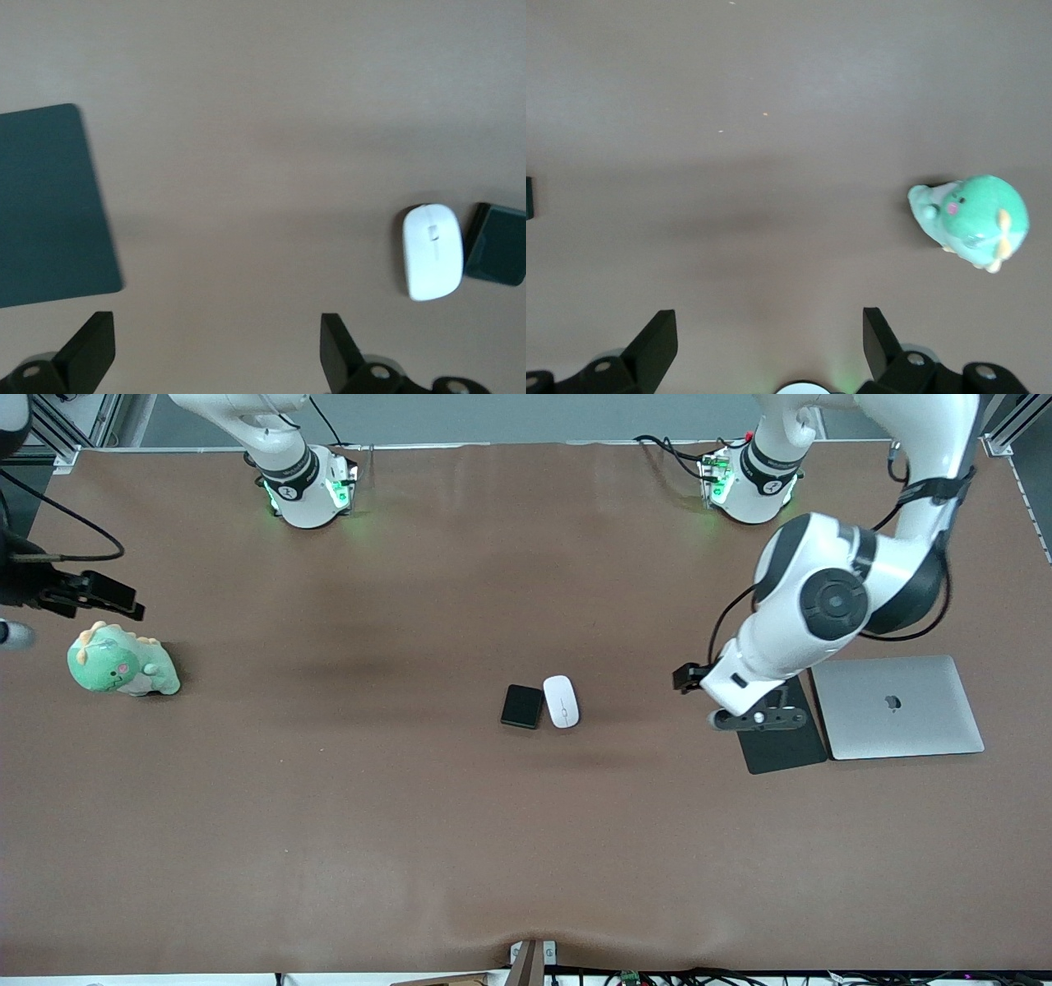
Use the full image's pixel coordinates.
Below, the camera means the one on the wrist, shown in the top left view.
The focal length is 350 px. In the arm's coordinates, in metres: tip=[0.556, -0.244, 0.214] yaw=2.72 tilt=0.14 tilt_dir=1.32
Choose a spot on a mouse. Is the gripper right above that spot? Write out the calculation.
Mouse: at (432, 250)
Spot straight below the gripper: (224, 213)
Gap right in the image ≈ 0.218 m
Gap up in the image ≈ -0.041 m
Image right, in the arm's axes = (cos(yaw), sin(yaw)) = (cos(2.72), sin(2.72)) = (-0.912, 0.409)
Image up, in the arm's axes = (-sin(yaw), cos(yaw)) = (-0.409, -0.912)
Move = gap right × image right + gap up × image up = 0.218 × (-0.912, 0.409) + (-0.041) × (-0.409, -0.912) = (-0.182, 0.127) m
New position = tip + move = (0.556, -0.244) + (-0.182, 0.127) = (0.374, -0.117) m
Distance to move = √((-0.182)² + 0.127²) = 0.222 m
Lined up (within 0.02 m)? 0.222 ≥ 0.02, so no
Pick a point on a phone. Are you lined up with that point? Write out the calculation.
Phone: at (496, 255)
Spot straight below the gripper: (224, 213)
Gap right in the image ≈ 0.299 m
Gap up in the image ≈ -0.056 m
Image right, in the arm's axes = (cos(yaw), sin(yaw)) = (cos(2.72), sin(2.72)) = (-0.912, 0.409)
Image up, in the arm's axes = (-sin(yaw), cos(yaw)) = (-0.409, -0.912)
Move = gap right × image right + gap up × image up = 0.299 × (-0.912, 0.409) + (-0.056) × (-0.409, -0.912) = (-0.250, 0.173) m
New position = tip + move = (0.556, -0.244) + (-0.250, 0.173) = (0.306, -0.071) m
Distance to move = √((-0.250)² + 0.173²) = 0.304 m
Lined up (within 0.02 m)? 0.304 ≥ 0.02, so no
